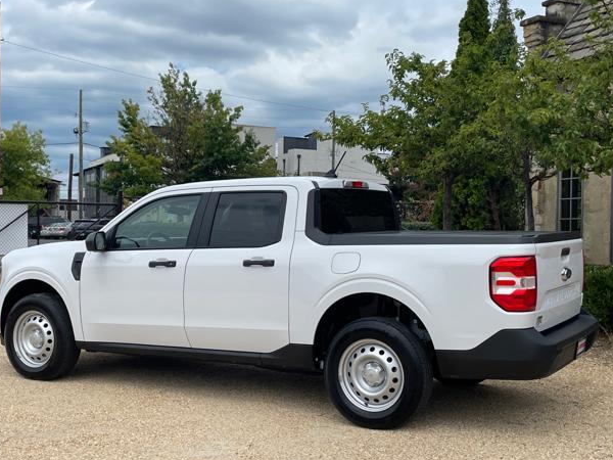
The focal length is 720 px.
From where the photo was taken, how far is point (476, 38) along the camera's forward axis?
645 inches

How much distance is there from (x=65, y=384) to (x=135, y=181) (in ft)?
80.2

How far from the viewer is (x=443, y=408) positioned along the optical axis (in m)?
5.89

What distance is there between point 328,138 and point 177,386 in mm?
6720

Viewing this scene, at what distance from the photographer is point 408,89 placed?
11429 millimetres

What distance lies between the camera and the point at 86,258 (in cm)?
661

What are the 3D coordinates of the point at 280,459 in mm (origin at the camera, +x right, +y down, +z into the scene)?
(-166, 1462, 4627)

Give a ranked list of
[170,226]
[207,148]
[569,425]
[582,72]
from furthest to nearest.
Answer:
1. [207,148]
2. [582,72]
3. [170,226]
4. [569,425]

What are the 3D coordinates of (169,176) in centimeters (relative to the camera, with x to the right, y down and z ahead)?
(-594, -232, 3130)

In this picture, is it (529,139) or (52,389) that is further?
(529,139)

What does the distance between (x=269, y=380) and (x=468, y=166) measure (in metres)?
6.04

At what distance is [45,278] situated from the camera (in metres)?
6.82

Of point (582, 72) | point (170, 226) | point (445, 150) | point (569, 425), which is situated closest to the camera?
point (569, 425)

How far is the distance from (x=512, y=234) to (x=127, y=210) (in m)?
3.39

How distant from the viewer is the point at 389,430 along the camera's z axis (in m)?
5.20

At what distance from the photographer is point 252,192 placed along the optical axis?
6.10 meters

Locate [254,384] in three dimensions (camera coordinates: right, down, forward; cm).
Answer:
(-48, 143, 669)

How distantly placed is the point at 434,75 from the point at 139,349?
23.1ft

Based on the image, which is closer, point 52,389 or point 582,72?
point 52,389

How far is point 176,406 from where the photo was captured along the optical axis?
5928mm

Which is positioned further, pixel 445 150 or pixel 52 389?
pixel 445 150

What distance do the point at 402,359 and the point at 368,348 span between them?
31 centimetres

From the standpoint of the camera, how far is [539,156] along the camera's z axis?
316 inches
